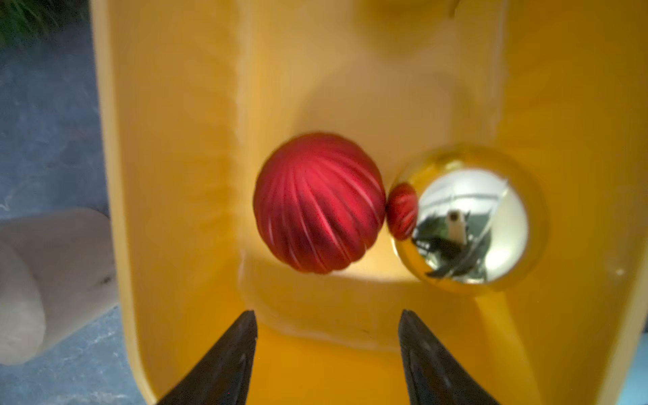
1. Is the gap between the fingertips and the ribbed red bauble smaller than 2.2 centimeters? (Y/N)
N.
